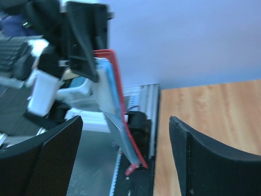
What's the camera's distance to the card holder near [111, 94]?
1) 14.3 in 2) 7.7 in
2
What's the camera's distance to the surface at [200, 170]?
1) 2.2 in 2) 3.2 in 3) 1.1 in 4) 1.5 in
2
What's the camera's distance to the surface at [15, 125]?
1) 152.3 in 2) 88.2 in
2
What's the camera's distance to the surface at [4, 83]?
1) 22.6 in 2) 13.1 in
1
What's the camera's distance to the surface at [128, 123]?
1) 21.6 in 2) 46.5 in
1
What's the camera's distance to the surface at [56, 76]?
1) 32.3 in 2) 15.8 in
2
